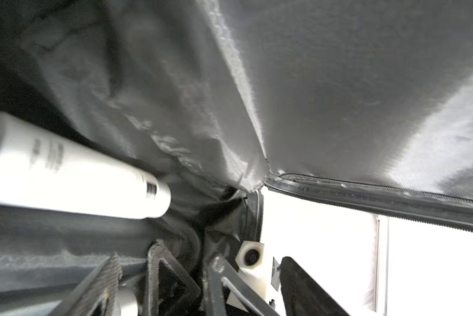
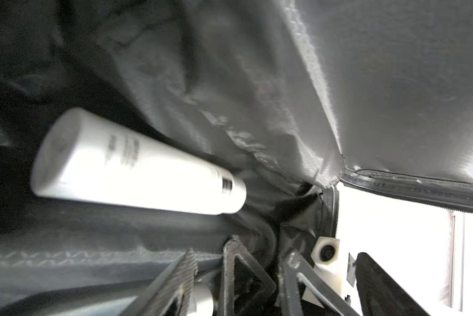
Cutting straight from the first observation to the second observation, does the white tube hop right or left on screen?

Right.

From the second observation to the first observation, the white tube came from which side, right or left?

Right.

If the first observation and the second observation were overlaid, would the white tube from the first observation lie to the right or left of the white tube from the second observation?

Left.

